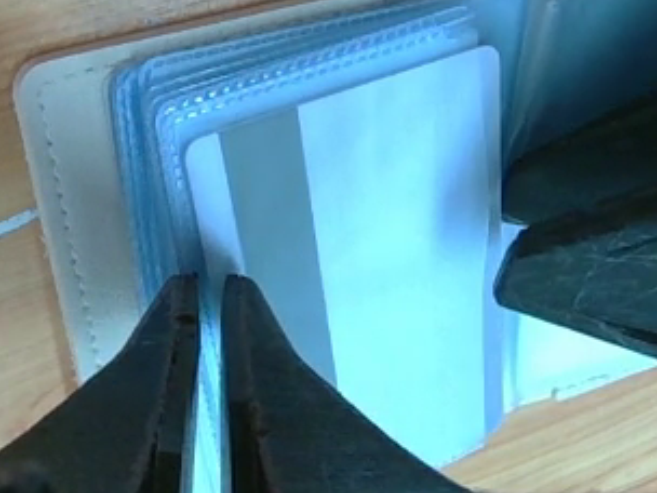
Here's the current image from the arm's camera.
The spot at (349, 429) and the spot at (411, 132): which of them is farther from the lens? the spot at (411, 132)
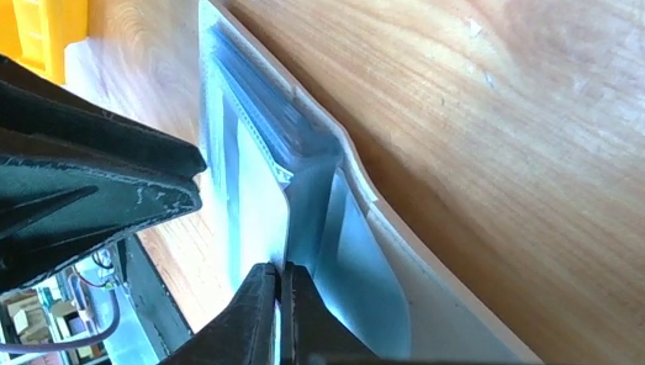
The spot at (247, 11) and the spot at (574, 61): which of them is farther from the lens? the spot at (247, 11)
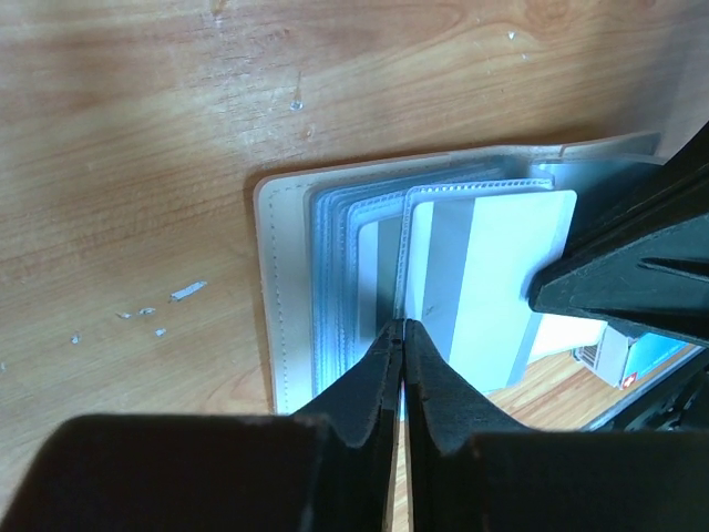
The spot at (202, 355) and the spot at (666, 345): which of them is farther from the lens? the spot at (666, 345)
